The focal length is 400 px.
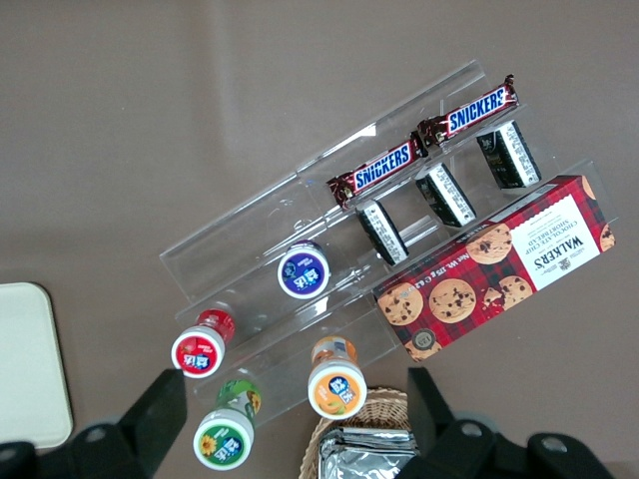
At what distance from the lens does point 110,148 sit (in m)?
0.560

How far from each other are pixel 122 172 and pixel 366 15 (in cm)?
40.5

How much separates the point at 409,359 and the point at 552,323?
0.222 metres

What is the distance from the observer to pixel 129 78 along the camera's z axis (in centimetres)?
55.1

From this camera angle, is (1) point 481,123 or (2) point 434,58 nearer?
(1) point 481,123

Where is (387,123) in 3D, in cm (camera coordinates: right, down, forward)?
(8.8, -16.0, 56.0)

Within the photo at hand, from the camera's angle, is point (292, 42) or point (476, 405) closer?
point (292, 42)

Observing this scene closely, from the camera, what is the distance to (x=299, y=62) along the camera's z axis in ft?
1.808

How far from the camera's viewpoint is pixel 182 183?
56.8cm

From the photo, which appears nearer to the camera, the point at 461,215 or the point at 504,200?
the point at 461,215

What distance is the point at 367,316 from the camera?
0.500m

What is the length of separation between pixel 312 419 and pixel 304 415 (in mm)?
14

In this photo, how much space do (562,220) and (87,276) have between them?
2.033ft

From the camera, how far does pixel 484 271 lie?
0.414 meters

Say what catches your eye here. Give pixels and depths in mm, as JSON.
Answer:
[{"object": "red cookie box", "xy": [500, 267], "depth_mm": 413}]

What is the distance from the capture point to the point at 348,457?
1.803 ft

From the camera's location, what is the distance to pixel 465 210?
41.6 centimetres

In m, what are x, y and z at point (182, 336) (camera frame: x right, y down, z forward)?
(-0.152, 0.107, 0.422)
